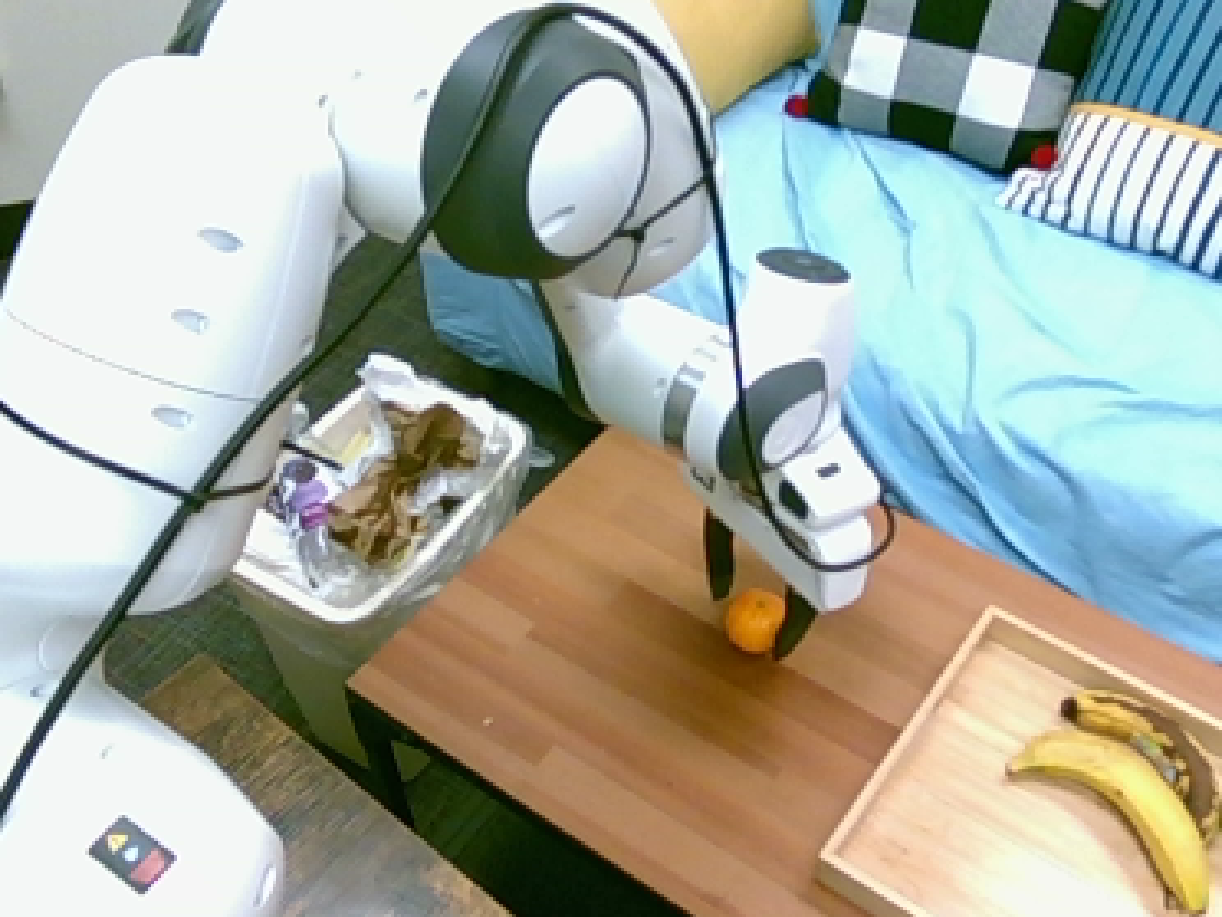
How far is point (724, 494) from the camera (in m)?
1.086
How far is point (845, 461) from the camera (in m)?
0.994
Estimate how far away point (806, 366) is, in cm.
89.6
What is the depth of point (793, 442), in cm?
89.5
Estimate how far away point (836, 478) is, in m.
0.981
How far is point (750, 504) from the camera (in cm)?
105.8
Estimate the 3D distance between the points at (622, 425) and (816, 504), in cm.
15.8
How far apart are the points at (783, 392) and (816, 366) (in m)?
0.046
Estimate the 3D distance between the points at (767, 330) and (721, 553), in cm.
29.1
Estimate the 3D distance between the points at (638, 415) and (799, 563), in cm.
20.3
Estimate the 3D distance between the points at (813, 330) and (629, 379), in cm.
13.1
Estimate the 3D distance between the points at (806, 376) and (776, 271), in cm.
7.9
